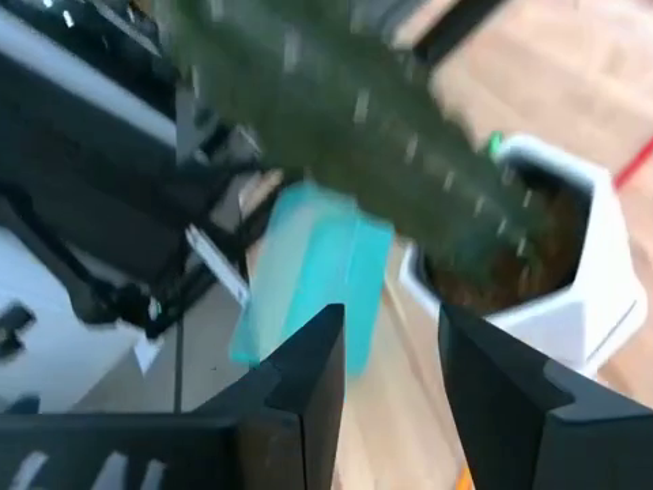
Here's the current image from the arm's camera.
The real-world distance between the spot at (529, 217) and the spot at (465, 384) is approximately 19.1 cm.
Seen from the camera, of the spot at (113, 302) and the spot at (465, 384) the further one is the spot at (113, 302).
A straight line from the spot at (113, 302) to the spot at (211, 255) would be 23.9 cm long.
From where the picture was taken, the spot at (211, 255) is about 76.5 cm away.
The depth at the spot at (127, 189) is 70.5 cm.
